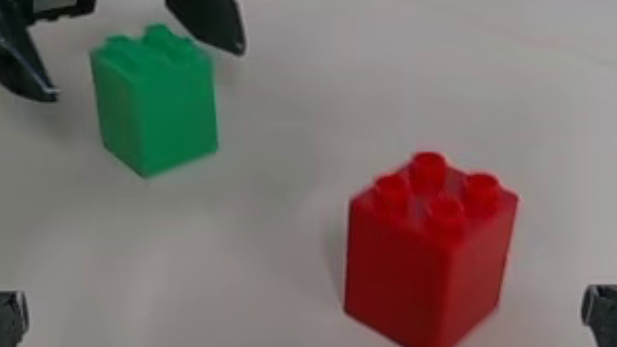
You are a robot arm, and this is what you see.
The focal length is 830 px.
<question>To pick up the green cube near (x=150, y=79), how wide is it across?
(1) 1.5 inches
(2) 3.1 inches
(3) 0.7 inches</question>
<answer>(1)</answer>
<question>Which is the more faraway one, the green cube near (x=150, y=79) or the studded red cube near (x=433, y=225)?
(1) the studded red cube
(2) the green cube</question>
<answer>(2)</answer>
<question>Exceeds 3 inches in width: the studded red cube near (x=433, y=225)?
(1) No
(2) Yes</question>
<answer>(1)</answer>
